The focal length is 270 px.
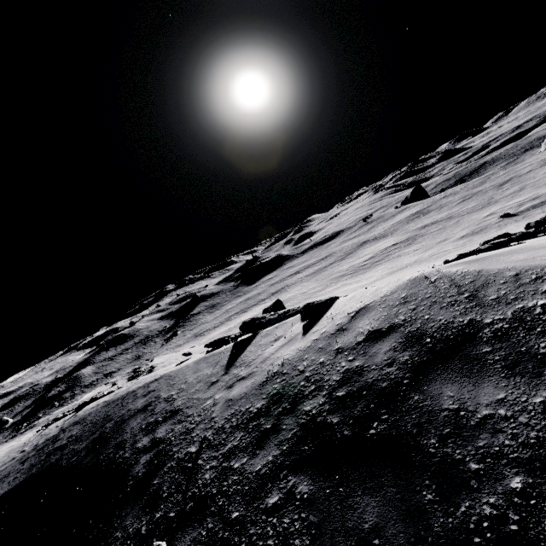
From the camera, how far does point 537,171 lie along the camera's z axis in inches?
2090

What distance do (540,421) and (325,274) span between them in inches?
2373

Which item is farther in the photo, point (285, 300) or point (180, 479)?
point (285, 300)

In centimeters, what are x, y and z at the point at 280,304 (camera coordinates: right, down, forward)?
(71, 306, 2681)

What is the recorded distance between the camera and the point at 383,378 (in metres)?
3.68

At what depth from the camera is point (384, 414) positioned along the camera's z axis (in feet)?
10.6

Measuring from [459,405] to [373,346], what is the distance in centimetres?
161

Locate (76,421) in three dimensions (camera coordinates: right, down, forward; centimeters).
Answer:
(-943, 714, 1309)

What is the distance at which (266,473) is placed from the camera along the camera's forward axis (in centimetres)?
356

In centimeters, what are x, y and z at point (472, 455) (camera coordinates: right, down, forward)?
(172, 158, 236)

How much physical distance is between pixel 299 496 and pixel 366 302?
371 cm

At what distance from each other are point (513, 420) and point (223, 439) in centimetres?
417

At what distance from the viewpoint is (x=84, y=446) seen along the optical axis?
9250mm

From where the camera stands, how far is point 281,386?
5062 mm

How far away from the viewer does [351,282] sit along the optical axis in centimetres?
4000

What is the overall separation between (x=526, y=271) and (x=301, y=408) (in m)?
3.68

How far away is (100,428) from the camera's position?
9.90 meters

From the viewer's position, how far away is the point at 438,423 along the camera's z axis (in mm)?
2748

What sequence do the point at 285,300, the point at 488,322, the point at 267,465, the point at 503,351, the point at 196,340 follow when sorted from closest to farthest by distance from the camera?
the point at 503,351
the point at 488,322
the point at 267,465
the point at 285,300
the point at 196,340

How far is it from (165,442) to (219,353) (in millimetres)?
3823

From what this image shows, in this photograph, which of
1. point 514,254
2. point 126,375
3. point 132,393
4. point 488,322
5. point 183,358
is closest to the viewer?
point 488,322

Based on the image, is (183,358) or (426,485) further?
(183,358)

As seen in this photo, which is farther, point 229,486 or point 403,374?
point 229,486
